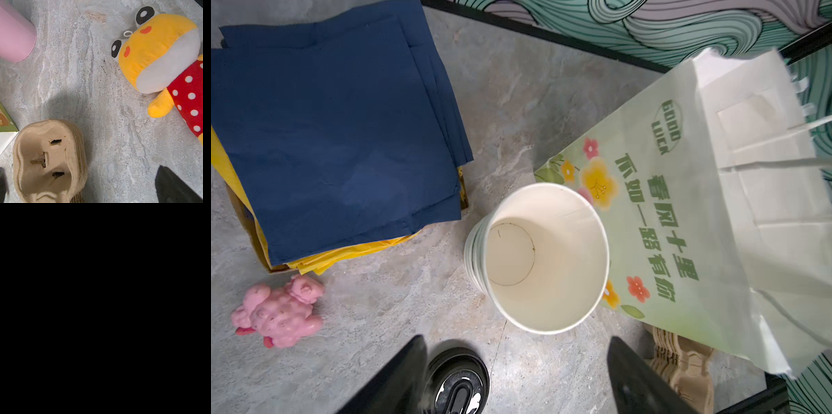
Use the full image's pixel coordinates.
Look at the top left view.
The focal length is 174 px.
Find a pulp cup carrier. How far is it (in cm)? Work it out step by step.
Pixel: (50, 166)
Opposite edges: (13, 180), (87, 175)
Span in pixels = √((87 - 13)² + (180 - 175)²) = 74 px
Physical span ≈ 10.9 cm
Distance = focal length · physical span / span in pixels = 174 · 10.9 / 74 = 25.6 cm
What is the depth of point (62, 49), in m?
0.379
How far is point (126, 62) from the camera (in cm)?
25.4
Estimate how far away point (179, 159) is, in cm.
25.4
